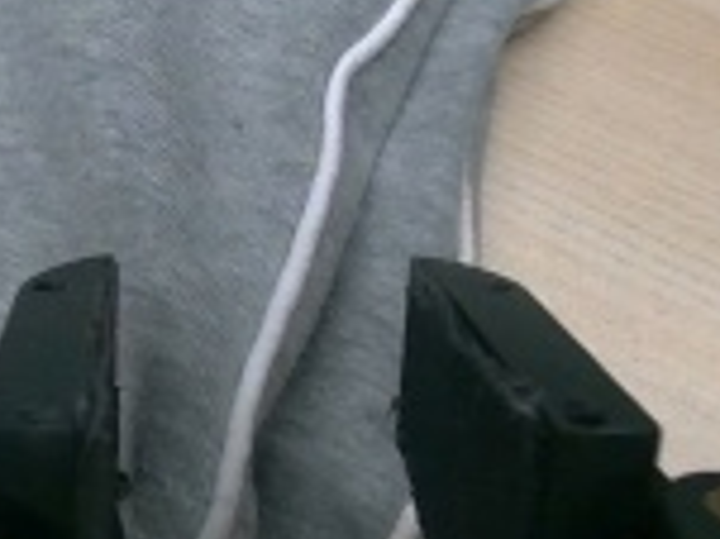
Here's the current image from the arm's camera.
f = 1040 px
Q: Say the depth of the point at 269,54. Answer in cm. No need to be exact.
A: About 16 cm from the camera.
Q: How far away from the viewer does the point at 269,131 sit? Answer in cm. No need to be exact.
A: 15 cm.
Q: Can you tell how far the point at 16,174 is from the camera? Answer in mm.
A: Around 149 mm.
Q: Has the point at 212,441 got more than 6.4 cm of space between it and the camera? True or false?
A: True
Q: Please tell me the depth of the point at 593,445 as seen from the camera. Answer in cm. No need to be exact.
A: I'd say 7 cm.
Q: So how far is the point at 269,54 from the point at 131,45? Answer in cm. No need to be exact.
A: 2 cm or so.
